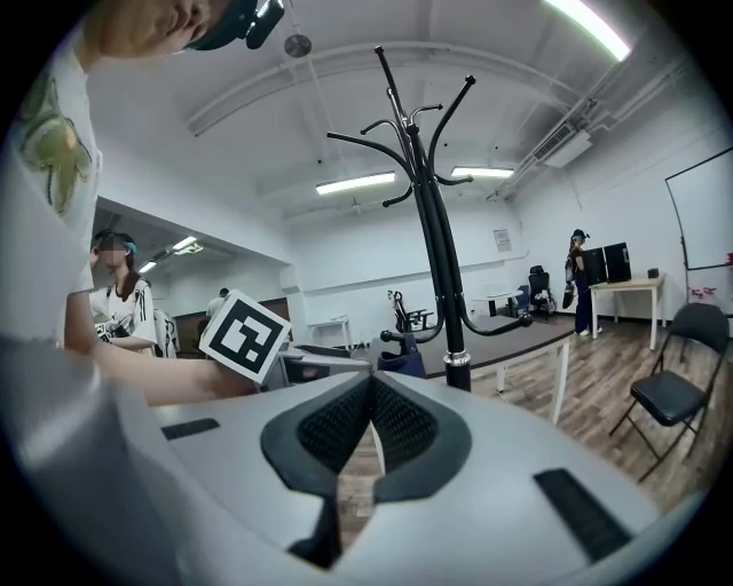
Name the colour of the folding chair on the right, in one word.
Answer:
Black
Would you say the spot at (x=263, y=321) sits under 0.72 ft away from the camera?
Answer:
Yes.
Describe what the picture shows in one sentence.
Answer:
A fisheye view over a gripper's dark fingers shows a black coat rack in a white-walled room with tables, chairs and several people, and a cube with a black-and-white marker on the left.
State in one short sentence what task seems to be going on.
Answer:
Someone seems to be using a hand-held gripper near a black coat rack.
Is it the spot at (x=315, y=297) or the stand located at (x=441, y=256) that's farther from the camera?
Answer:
The spot at (x=315, y=297).
